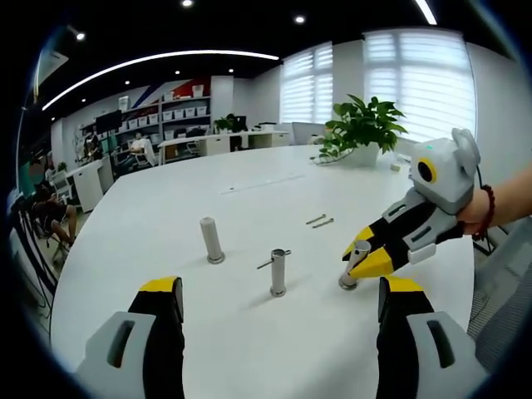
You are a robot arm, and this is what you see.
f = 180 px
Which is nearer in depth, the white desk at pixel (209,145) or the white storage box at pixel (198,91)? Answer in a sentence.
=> The white desk is nearer the lens.
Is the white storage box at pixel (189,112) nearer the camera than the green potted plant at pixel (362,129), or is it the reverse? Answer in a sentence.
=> The green potted plant is nearer the lens.
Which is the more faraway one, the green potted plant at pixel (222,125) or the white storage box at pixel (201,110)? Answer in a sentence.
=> The white storage box is further away.
